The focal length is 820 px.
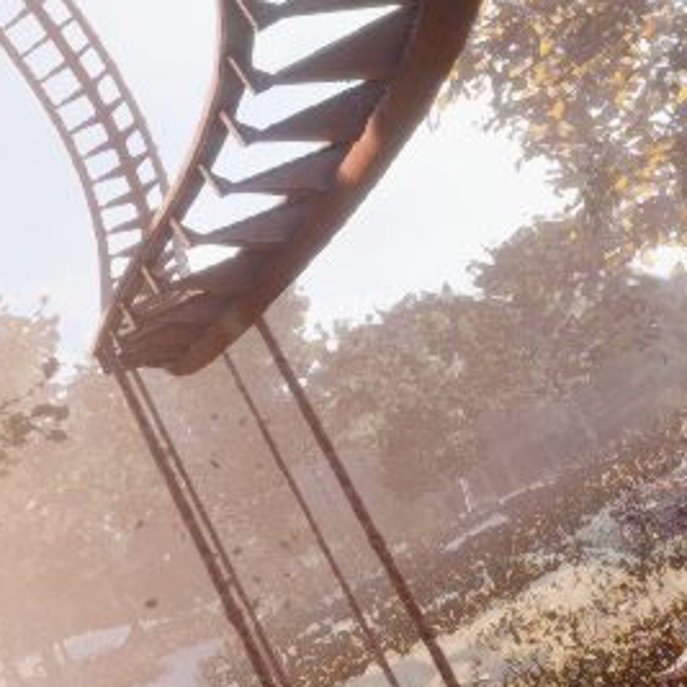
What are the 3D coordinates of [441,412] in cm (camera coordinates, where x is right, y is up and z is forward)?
(610, -486, 5932)

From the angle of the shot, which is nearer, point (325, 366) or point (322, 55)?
point (322, 55)

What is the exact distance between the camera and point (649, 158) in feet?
139

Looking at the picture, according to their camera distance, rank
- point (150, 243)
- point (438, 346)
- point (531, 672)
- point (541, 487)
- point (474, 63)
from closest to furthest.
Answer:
point (150, 243), point (531, 672), point (474, 63), point (541, 487), point (438, 346)

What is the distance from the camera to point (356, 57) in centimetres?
610

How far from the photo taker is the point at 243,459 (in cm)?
7105

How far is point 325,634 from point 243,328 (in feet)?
111

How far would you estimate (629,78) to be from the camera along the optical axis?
42.9 m

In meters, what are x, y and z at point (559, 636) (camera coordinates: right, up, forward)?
(5.41, -7.78, 23.23)

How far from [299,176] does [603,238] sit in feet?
195

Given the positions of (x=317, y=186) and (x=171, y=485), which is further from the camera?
(x=171, y=485)

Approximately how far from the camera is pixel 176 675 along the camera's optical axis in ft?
179

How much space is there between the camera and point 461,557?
42931 millimetres

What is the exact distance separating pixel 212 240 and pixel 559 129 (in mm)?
65446

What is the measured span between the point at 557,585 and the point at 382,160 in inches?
938

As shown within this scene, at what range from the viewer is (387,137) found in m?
6.76

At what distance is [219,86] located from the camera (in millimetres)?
6345

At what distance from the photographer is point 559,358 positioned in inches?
2743

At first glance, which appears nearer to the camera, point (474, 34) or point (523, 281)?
point (474, 34)

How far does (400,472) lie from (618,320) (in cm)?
2605

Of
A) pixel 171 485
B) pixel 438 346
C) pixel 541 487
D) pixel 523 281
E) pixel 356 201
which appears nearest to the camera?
pixel 356 201

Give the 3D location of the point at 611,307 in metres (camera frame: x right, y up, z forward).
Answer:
(20.33, 2.75, 72.03)

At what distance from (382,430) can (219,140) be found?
71224mm
